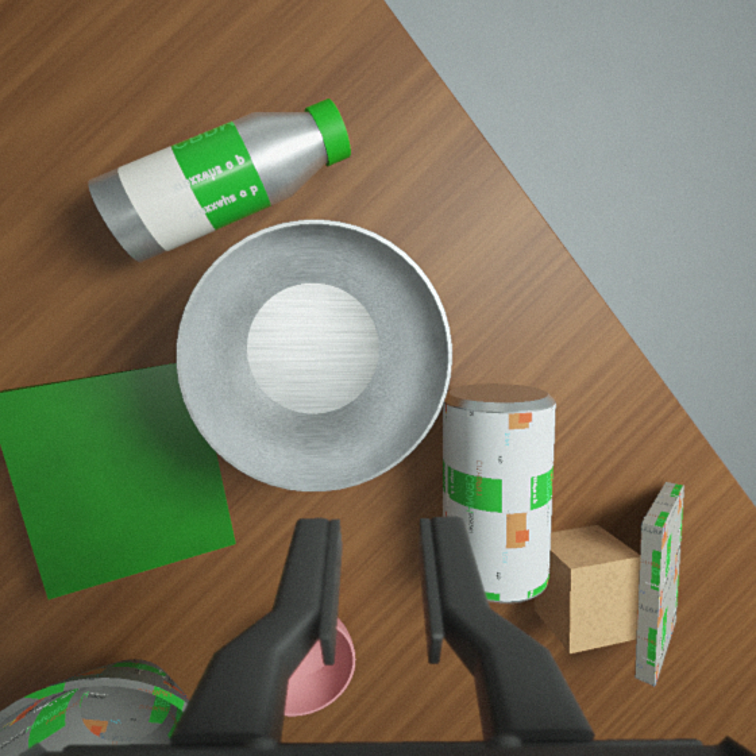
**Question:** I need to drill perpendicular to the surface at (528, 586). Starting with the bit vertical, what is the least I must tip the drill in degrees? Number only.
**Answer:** 11

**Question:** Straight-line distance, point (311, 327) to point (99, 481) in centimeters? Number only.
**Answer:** 15.1

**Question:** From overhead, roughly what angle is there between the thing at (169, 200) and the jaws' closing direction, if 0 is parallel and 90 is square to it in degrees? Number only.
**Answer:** 24

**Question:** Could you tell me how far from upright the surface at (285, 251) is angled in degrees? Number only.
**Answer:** 26

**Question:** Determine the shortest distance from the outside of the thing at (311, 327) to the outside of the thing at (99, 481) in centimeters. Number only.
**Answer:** 2.6

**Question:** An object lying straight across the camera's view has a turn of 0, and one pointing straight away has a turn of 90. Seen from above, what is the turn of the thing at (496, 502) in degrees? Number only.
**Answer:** 88

